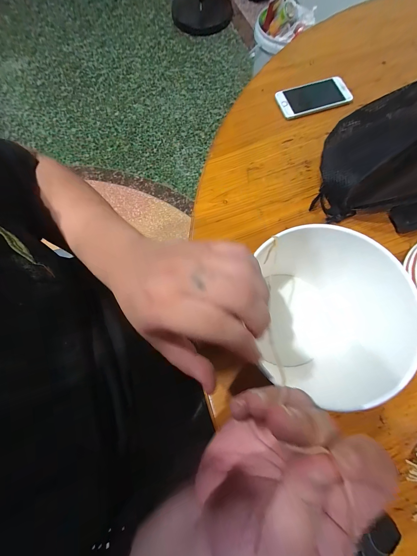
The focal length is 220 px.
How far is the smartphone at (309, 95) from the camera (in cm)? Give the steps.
Edges: (278, 107), (348, 89)
Physical size across the view ≈ 13.4 cm
Size in the image = √((348 - 278)² + (107 - 89)²) = 72 px
Distance from the camera = focal length × physical size / size in the image = 220 × 13.4 / 72 = 40.9 cm
